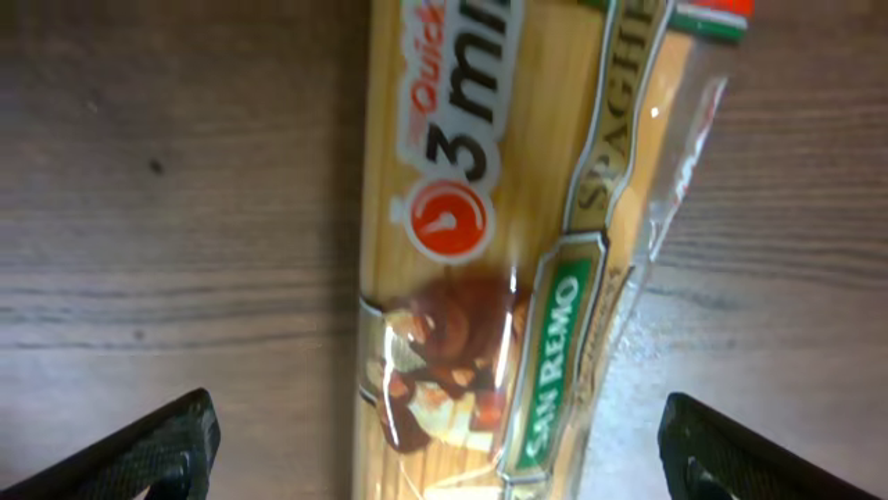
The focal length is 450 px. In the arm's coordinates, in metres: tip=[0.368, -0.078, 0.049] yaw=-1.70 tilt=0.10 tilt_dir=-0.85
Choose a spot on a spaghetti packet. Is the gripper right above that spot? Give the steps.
Spaghetti packet: at (544, 99)
Where the gripper would land: (434, 359)
Gap right in the image ~ 0.023 m
Gap up in the image ~ 0.063 m
Image right, in the arm's axes = (cos(yaw), sin(yaw)) = (cos(-1.70), sin(-1.70)) = (-0.129, -0.992)
Image up, in the arm's axes = (-sin(yaw), cos(yaw)) = (0.992, -0.129)
Move = gap right * image right + gap up * image up = 0.023 * (-0.129, -0.992) + 0.063 * (0.992, -0.129) = (0.060, -0.031) m
Goal = tip + move = (0.368, -0.078) + (0.060, -0.031) = (0.428, -0.109) m
Length of the move = sqrt(0.060**2 + (-0.031)**2) = 0.068 m
Lined up (within 0.02 m)? 0.068 >= 0.02, so no
